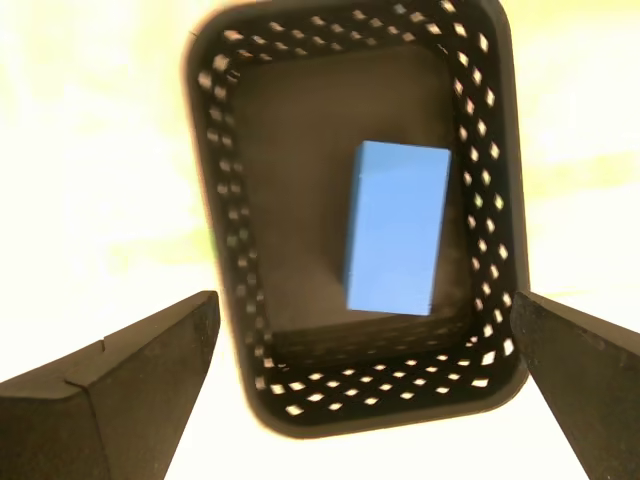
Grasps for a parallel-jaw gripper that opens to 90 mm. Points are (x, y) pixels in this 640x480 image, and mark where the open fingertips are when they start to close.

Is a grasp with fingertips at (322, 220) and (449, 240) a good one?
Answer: Yes

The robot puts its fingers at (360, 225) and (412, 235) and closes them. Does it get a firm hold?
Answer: No

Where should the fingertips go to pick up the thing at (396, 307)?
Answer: [[329, 219], [442, 229]]

